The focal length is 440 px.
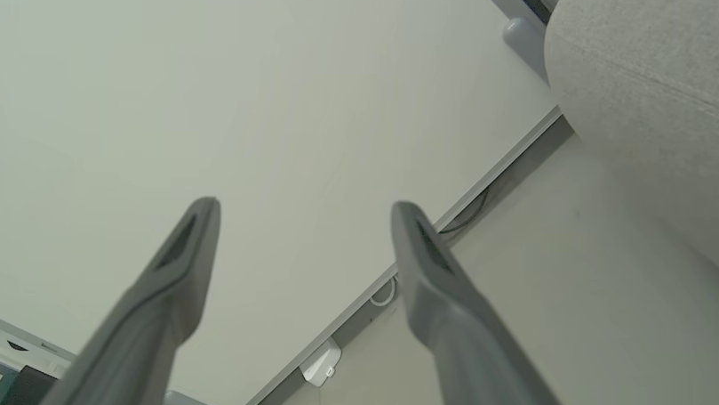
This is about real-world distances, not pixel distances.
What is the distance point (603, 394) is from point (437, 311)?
0.56 metres

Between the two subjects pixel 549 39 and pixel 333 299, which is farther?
pixel 333 299

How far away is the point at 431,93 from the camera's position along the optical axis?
682 millimetres

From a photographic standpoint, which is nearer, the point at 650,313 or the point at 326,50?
the point at 650,313

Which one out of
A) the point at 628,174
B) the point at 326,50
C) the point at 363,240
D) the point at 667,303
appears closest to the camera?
the point at 628,174

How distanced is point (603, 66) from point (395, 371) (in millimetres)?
616

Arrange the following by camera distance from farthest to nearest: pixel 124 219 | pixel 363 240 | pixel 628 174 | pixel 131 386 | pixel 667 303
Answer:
pixel 363 240
pixel 124 219
pixel 667 303
pixel 628 174
pixel 131 386

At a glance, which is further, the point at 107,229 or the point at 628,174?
the point at 107,229

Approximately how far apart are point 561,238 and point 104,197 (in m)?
0.72

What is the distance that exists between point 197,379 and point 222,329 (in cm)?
15.3

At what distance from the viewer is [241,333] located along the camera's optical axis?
0.84m

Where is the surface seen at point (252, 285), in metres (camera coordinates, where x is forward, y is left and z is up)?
(0.794, 0.199, -0.153)

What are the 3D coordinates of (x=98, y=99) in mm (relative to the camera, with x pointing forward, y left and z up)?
(589, 382, 151)

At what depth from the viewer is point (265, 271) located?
78.5 cm

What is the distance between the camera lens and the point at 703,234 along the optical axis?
32.4 centimetres

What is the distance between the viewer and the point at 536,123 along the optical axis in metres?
0.74

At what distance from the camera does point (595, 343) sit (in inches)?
22.28

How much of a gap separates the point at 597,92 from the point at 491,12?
0.36 metres

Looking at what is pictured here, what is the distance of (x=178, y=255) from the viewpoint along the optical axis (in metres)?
0.09

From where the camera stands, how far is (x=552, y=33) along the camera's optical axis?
407mm

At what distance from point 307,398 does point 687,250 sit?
72.0cm

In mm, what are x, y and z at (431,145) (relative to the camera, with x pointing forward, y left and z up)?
(723, -115, 94)

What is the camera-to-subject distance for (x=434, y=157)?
0.73 metres
